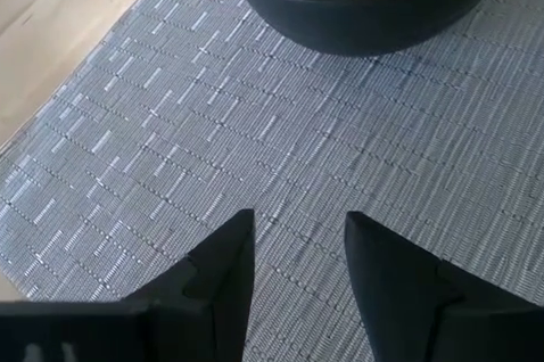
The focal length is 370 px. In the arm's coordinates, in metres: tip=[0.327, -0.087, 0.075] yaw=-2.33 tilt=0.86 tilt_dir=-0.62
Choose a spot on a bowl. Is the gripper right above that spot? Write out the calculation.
Bowl: pixel (341, 24)
Going straight down, the gripper lands at: (320, 280)
Error right in the image ~ 0.019 m
Error up in the image ~ 0.091 m
Image right, in the arm's axes = (cos(yaw), sin(yaw)) = (cos(-2.33), sin(-2.33)) = (-0.688, -0.725)
Image up, in the arm's axes = (-sin(yaw), cos(yaw)) = (0.725, -0.688)
Move = error right * image right + error up * image up = 0.019 * (-0.688, -0.725) + 0.091 * (0.725, -0.688) = (0.053, -0.076) m
Target = tip + move = (0.327, -0.087) + (0.053, -0.076) = (0.380, -0.163) m
Distance to move = sqrt(0.053**2 + (-0.076)**2) = 0.093 m
Lined up (within 0.02 m)? 0.093 >= 0.02, so no
